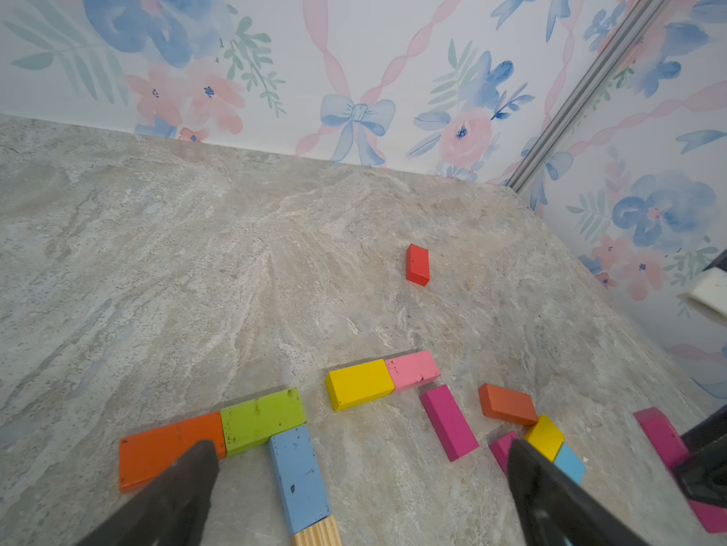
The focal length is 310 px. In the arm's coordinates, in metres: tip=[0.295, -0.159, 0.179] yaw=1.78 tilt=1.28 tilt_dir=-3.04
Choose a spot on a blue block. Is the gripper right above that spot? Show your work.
Blue block: pixel (301, 490)
Going straight down, the gripper lands at: (284, 531)
Offset right in the picture ≈ 0.007 m
Offset up in the picture ≈ 0.020 m
Picture right, in the arm's axes = (cos(yaw), sin(yaw)) = (cos(1.78), sin(1.78)) = (-0.208, 0.978)
Picture up, in the arm's axes = (-sin(yaw), cos(yaw)) = (-0.978, -0.208)
Move = offset right × picture right + offset up × picture up = 0.007 × (-0.208, 0.978) + 0.020 × (-0.978, -0.208) = (-0.021, 0.003) m
Goal = tip + move = (0.295, -0.159) + (-0.021, 0.003) = (0.274, -0.156) m
Length of the move = √((-0.021)² + 0.003²) = 0.021 m
Lined up (within 0.02 m)? 0.021 ≥ 0.02, so no
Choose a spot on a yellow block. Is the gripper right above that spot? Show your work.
Yellow block: pixel (359, 383)
Going straight down, the gripper lands at: (284, 531)
Offset right in the picture ≈ 0.047 m
Offset up in the picture ≈ 0.099 m
Picture right, in the arm's axes = (cos(yaw), sin(yaw)) = (cos(1.78), sin(1.78)) = (-0.208, 0.978)
Picture up, in the arm's axes = (-sin(yaw), cos(yaw)) = (-0.978, -0.208)
Move = offset right × picture right + offset up × picture up = 0.047 × (-0.208, 0.978) + 0.099 × (-0.978, -0.208) = (-0.107, 0.025) m
Goal = tip + move = (0.295, -0.159) + (-0.107, 0.025) = (0.188, -0.134) m
Length of the move = √((-0.107)² + 0.025²) = 0.110 m
Lined up (within 0.02 m)? 0.110 ≥ 0.02, so no
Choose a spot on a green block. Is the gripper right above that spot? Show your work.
Green block: pixel (256, 419)
Going straight down, the gripper lands at: (284, 531)
Offset right in the picture ≈ -0.032 m
Offset up in the picture ≈ 0.059 m
Picture right, in the arm's axes = (cos(yaw), sin(yaw)) = (cos(1.78), sin(1.78)) = (-0.208, 0.978)
Picture up, in the arm's axes = (-sin(yaw), cos(yaw)) = (-0.978, -0.208)
Move = offset right × picture right + offset up × picture up = -0.032 × (-0.208, 0.978) + 0.059 × (-0.978, -0.208) = (-0.051, -0.044) m
Goal = tip + move = (0.295, -0.159) + (-0.051, -0.044) = (0.244, -0.203) m
Length of the move = √((-0.051)² + (-0.044)²) = 0.067 m
Lined up (within 0.02 m)? 0.067 ≥ 0.02, so no
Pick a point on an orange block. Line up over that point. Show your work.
Orange block: pixel (150, 450)
Going straight down, the gripper lands at: (284, 531)
Offset right in the picture ≈ -0.093 m
Offset up in the picture ≈ 0.033 m
Picture right, in the arm's axes = (cos(yaw), sin(yaw)) = (cos(1.78), sin(1.78)) = (-0.208, 0.978)
Picture up, in the arm's axes = (-sin(yaw), cos(yaw)) = (-0.978, -0.208)
Move = offset right × picture right + offset up × picture up = -0.093 × (-0.208, 0.978) + 0.033 × (-0.978, -0.208) = (-0.013, -0.098) m
Goal = tip + move = (0.295, -0.159) + (-0.013, -0.098) = (0.282, -0.257) m
Length of the move = √((-0.013)² + (-0.098)²) = 0.099 m
Lined up already (within 0.02 m)? 0.099 ≥ 0.02, so no
